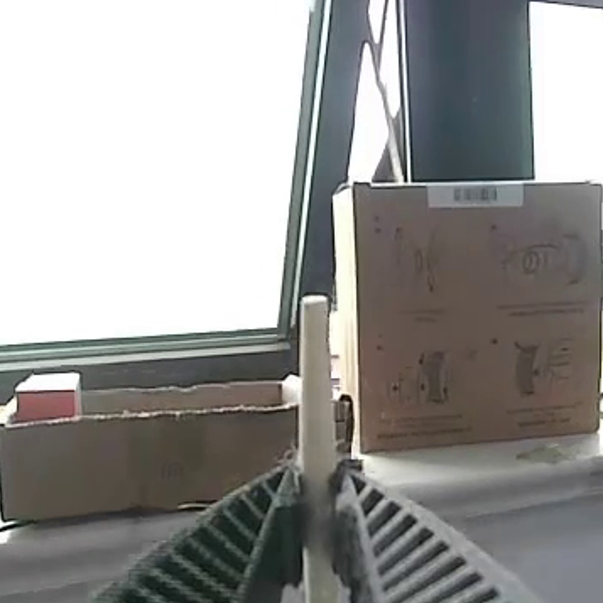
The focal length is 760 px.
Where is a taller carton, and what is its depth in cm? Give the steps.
Location: (468, 284)
Edges: (467, 184), (472, 440)
Span in the image = √((472 − 467)² + (440 − 184)²) = 256 px
Real span ≈ 18.1 cm
Depth = focal length × real span ÷ span in the image = 760 × 18.1 ÷ 256 = 53.7 cm
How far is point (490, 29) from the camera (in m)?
0.650
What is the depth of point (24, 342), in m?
0.774
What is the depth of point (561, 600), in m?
0.532
